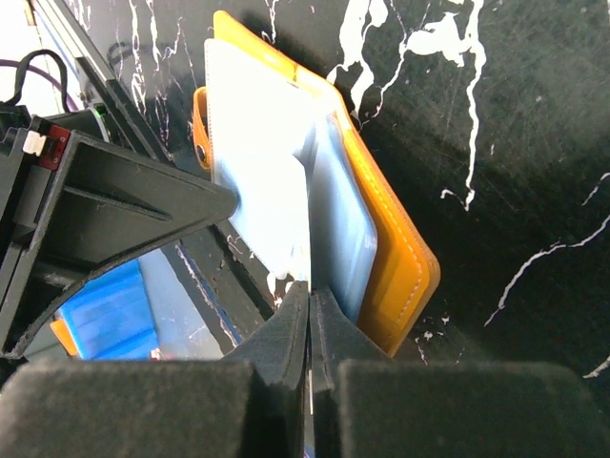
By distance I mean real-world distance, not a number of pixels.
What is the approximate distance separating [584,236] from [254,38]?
133 mm

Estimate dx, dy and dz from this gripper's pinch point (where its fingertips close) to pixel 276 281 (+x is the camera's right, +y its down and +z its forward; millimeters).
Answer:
(-18, 11, 96)

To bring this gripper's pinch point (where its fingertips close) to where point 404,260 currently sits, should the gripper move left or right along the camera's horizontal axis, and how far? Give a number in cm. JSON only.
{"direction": "right", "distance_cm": 2.6}

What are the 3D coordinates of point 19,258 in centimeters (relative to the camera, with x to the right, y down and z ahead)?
(-11.7, 1.2, 17.1)

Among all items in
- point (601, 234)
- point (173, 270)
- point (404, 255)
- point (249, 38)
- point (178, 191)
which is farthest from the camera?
point (173, 270)

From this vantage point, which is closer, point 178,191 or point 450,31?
point 450,31

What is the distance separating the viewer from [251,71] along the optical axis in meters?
0.166

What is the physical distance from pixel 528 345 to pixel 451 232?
0.040 meters

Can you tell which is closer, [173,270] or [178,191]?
[178,191]

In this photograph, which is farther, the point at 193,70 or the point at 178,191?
the point at 193,70

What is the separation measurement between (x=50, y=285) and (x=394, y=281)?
0.492ft

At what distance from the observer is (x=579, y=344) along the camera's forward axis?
0.351 ft

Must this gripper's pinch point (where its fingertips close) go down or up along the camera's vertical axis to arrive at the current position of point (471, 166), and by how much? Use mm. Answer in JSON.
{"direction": "up", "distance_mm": 38}

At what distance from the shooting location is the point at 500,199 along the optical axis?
0.111m

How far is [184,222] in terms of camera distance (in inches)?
7.88

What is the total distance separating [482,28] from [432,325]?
0.323 feet

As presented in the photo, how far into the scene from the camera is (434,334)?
15.1 centimetres

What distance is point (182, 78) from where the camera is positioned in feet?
0.834

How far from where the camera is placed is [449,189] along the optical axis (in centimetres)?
12.4

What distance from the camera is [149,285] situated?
1.971 ft

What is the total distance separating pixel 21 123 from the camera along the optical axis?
36.8 cm

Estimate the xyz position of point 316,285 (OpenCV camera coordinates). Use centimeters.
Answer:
(0.4, 2.0, 14.7)

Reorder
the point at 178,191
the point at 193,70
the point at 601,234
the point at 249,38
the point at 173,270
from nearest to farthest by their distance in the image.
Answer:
the point at 601,234
the point at 249,38
the point at 178,191
the point at 193,70
the point at 173,270

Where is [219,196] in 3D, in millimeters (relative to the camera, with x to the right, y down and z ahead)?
(-41, -16, 202)

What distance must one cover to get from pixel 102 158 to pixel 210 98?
5.6 cm

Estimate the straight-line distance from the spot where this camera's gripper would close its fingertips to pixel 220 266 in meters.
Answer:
0.187

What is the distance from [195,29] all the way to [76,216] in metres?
0.114
